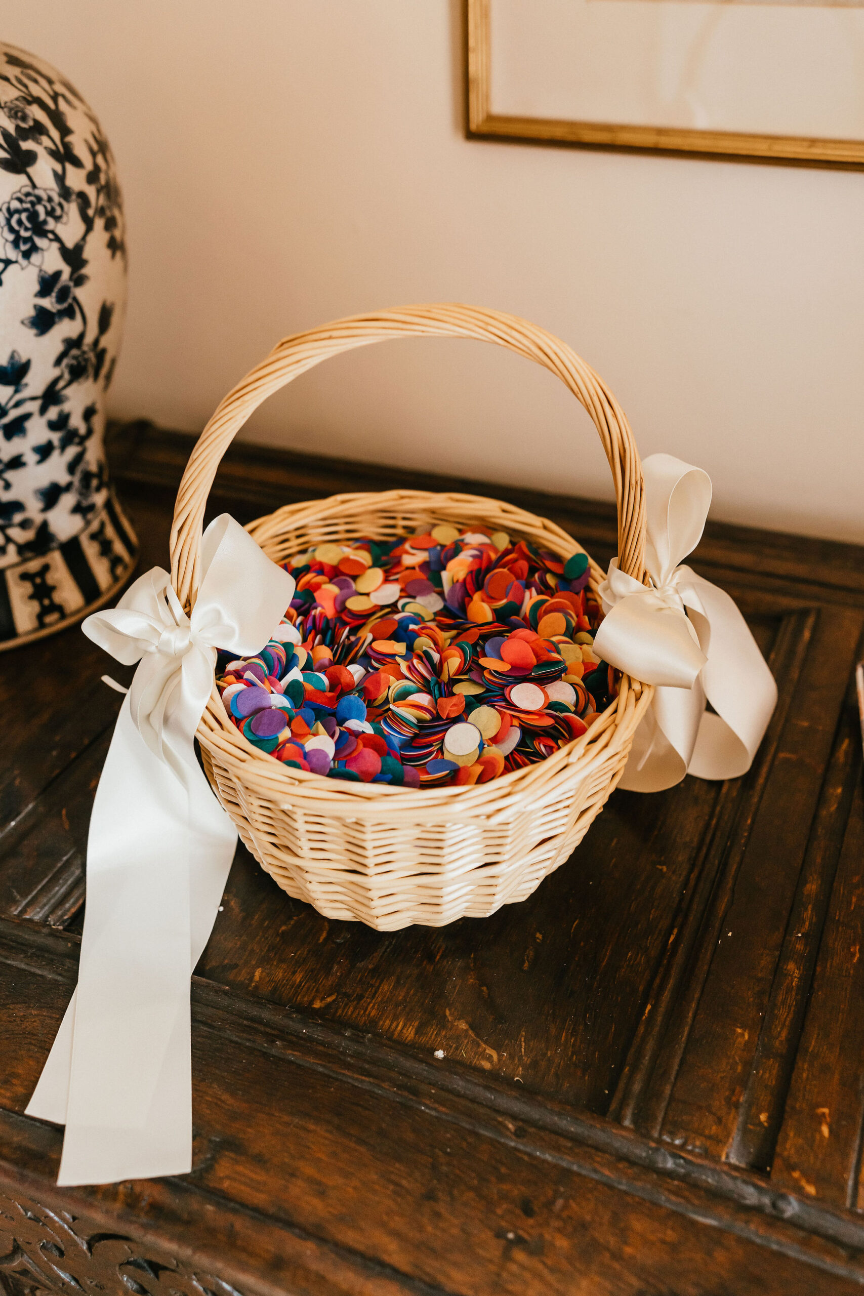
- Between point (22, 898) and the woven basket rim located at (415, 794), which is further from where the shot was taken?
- point (22, 898)
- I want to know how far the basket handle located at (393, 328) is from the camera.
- 64.4cm
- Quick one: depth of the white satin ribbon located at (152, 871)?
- 70.7cm
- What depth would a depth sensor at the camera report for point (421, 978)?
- 67.1cm
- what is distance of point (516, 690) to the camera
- 68.3cm
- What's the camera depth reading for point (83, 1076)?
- 62.7cm
